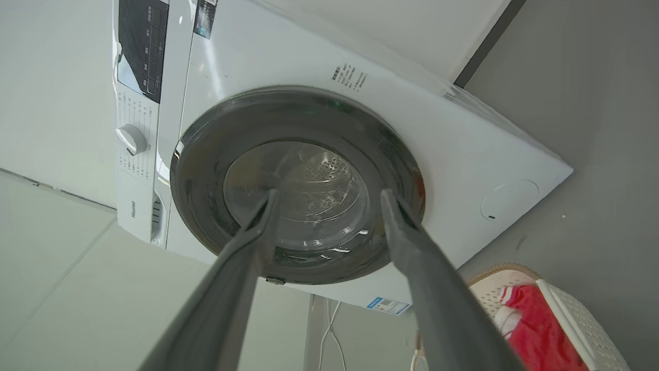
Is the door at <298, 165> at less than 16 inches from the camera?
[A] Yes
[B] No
[B] No
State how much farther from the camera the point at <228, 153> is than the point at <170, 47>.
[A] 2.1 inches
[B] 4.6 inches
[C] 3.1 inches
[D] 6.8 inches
[C] 3.1 inches
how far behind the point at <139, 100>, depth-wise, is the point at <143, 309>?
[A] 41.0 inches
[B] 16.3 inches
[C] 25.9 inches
[C] 25.9 inches
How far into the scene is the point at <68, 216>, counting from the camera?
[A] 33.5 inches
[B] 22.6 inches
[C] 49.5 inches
[C] 49.5 inches
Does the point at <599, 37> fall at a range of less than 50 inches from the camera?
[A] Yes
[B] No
[A] Yes
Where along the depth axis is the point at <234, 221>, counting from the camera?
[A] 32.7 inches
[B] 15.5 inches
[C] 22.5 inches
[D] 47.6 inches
[C] 22.5 inches
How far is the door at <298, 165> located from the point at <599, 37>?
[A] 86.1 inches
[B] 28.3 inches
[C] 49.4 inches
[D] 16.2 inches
[B] 28.3 inches
